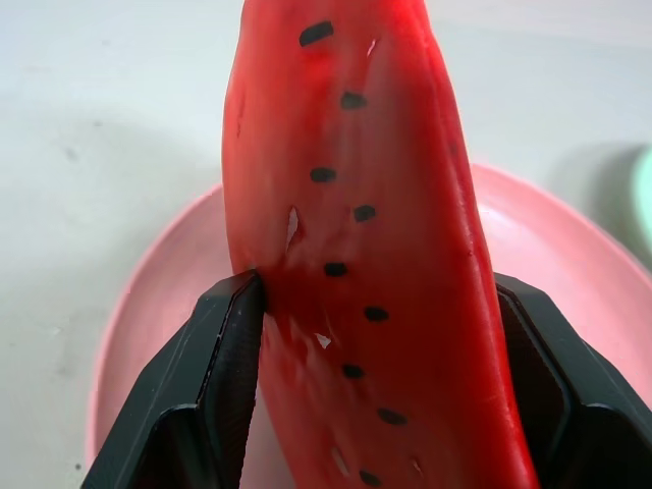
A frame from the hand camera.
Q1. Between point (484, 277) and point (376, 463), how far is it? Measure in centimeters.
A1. about 4.3 cm

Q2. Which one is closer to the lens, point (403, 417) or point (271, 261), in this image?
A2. point (403, 417)

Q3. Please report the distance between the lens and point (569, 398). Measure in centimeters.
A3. about 6.0 cm

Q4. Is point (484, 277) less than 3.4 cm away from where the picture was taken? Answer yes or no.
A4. no

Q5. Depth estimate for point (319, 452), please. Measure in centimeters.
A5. about 9.2 cm

